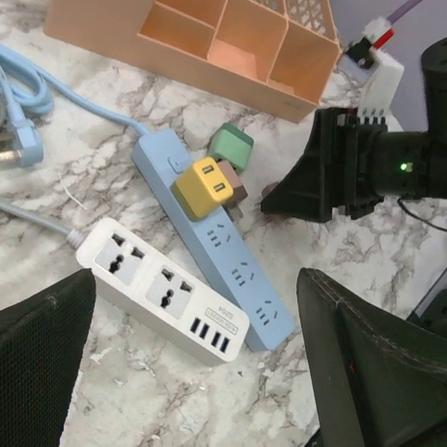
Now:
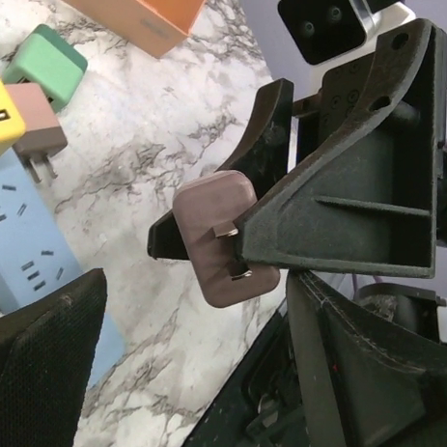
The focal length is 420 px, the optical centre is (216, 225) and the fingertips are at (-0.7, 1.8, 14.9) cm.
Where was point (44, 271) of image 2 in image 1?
[244, 275]
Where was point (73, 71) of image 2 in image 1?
[246, 148]
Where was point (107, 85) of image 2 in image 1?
[266, 151]
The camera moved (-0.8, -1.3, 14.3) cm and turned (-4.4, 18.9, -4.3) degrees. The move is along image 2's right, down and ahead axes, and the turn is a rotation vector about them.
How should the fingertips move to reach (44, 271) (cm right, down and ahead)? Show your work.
Same point in image 1: (244, 275)
Lens distortion: small
With the camera's turn undone = (244, 275) rotated by (4.4, -18.9, 4.3) degrees = (100, 240)
Shift in x = 100 − 44 = 56 px
Pixels from centre = 100 − 216 = -116 px
Depth = (focal length × move right − pixels from centre × move ahead) ÷ shift = (420 × (-0.8) − (-116) × 14.3) ÷ 56 = (-336 − (-1658.8)) ÷ 56 = 1322.8 ÷ 56 = 23.6 cm
Right of the camera = (x − centre x) × depth ÷ focal length = (44 − 216) × 23.6 ÷ 420 = -9.7 cm
Down from the camera = (y − centre y) × depth ÷ focal length = (271 − 225) × 23.6 ÷ 420 = 2.6 cm
Offset = (right, down, depth) − fingertips = (-9.7, 2.6, 23.6) − (-0.7, 1.8, 14.9) = (-9.0, 0.8, 8.7) cm
Between the fingers? no
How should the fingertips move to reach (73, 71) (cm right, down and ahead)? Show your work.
Same point in image 1: (246, 148)
Lens distortion: small
With the camera's turn undone = (246, 148) rotated by (4.4, -18.9, 4.3) degrees = (112, 108)
Shift in x = 112 − 73 = 39 px
Pixels from centre = 112 − 216 = -104 px
Depth = (focal length × move right − pixels from centre × move ahead) ÷ shift = (420 × (-0.8) − (-104) × 14.3) ÷ 39 = (-336 − (-1487.2)) ÷ 39 = 1151.2 ÷ 39 = 29.5 cm
Right of the camera = (x − centre x) × depth ÷ focal length = (73 − 216) × 29.5 ÷ 420 = -10.0 cm
Down from the camera = (y − centre y) × depth ÷ focal length = (71 − 225) × 29.5 ÷ 420 = -10.8 cm
Offset = (right, down, depth) − fingertips = (-10.0, -10.8, 29.5) − (-0.7, 1.8, 14.9) = (-9.3, -12.6, 14.6) cm
Between the fingers? no
